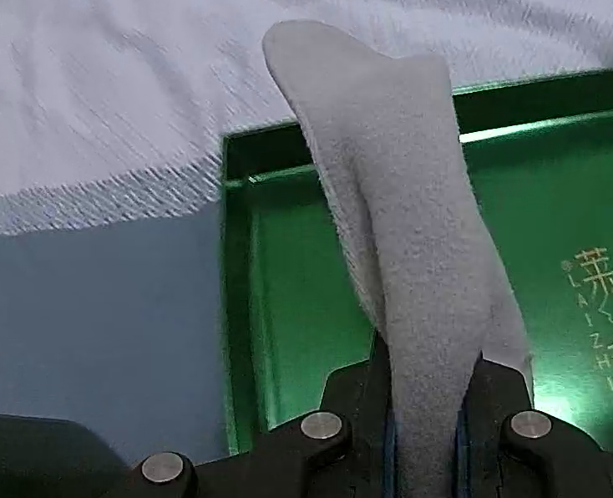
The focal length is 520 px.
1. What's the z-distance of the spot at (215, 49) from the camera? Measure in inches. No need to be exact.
12 in.
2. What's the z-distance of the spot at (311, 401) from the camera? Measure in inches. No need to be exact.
7 in.
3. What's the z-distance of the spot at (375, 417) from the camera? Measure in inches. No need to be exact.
3 in.
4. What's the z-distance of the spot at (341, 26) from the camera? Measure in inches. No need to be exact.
11 in.
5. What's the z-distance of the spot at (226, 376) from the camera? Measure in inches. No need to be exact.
7 in.
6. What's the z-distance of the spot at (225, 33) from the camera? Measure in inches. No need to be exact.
12 in.
